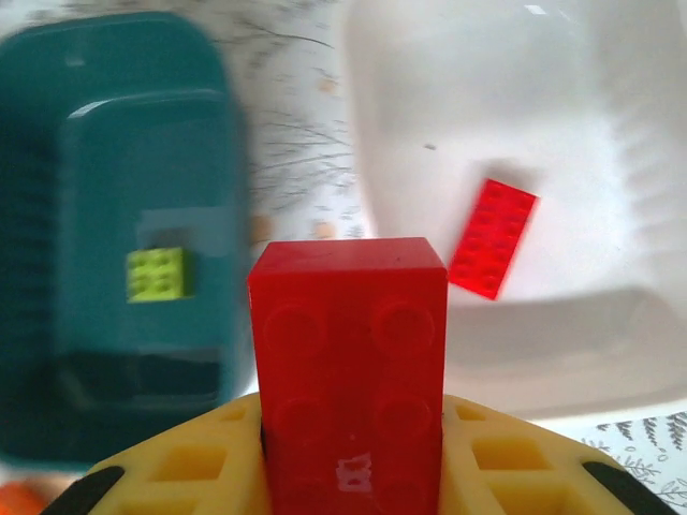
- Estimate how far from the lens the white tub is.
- 25.3 centimetres
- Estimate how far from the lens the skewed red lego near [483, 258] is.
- 23.3 centimetres
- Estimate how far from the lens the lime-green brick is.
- 25.8 centimetres
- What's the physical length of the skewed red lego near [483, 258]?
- 6.3 centimetres
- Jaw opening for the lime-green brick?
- 3.8 centimetres
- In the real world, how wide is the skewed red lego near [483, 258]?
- 2.9 centimetres
